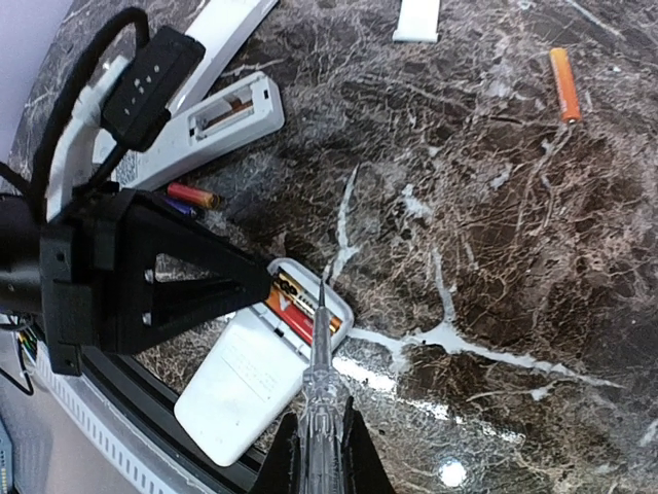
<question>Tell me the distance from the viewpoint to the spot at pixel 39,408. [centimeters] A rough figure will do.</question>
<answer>approx. 32 cm</answer>
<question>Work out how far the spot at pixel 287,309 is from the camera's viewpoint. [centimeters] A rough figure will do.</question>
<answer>approx. 18 cm</answer>
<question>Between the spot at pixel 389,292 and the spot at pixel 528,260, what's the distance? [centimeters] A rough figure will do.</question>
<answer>approx. 7 cm</answer>
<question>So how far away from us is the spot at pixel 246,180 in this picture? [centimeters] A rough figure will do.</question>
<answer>approx. 21 cm</answer>
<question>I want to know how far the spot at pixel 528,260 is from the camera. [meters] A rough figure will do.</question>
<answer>approx. 0.15 m</answer>
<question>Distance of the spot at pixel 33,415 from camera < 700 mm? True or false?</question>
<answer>true</answer>
